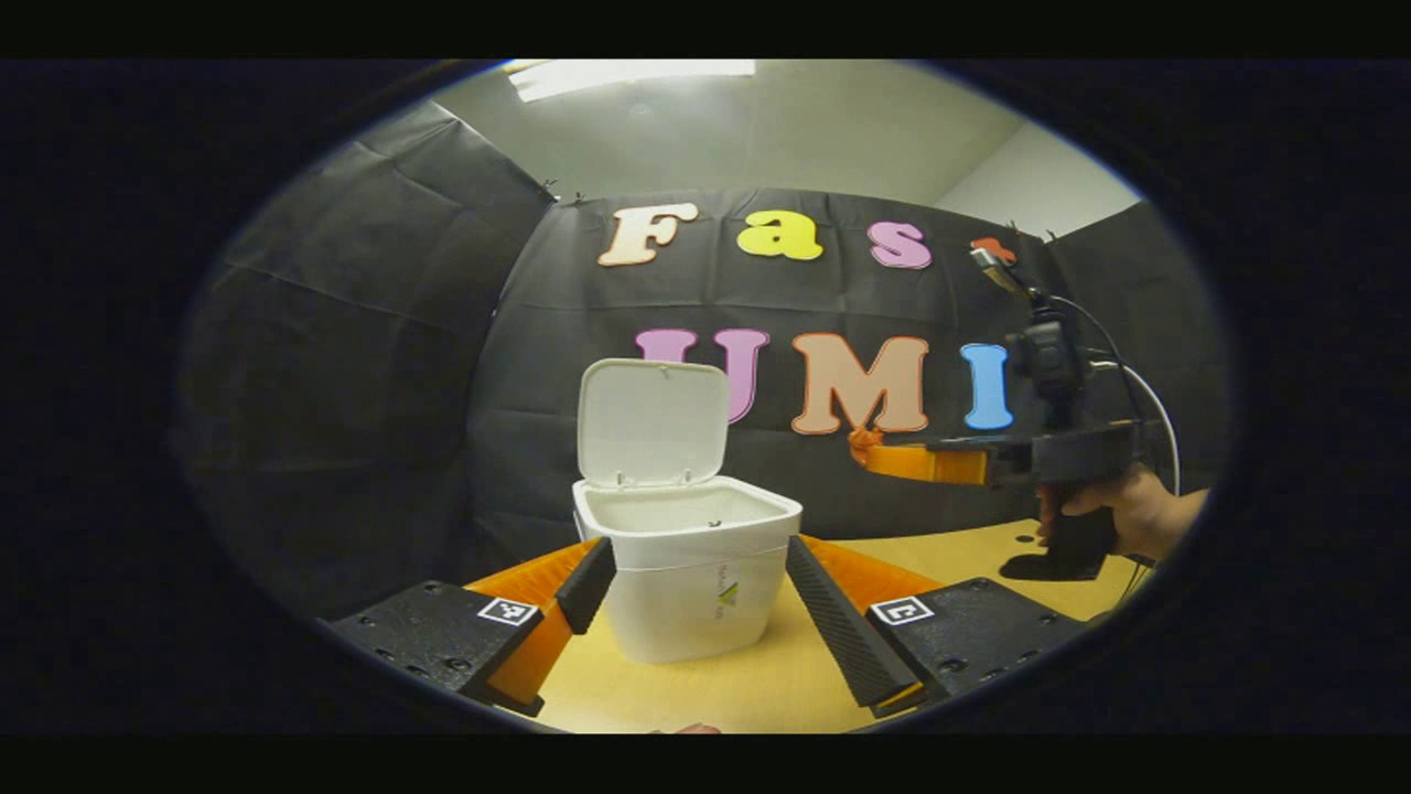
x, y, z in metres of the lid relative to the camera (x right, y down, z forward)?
(-0.063, 0.005, 0.427)
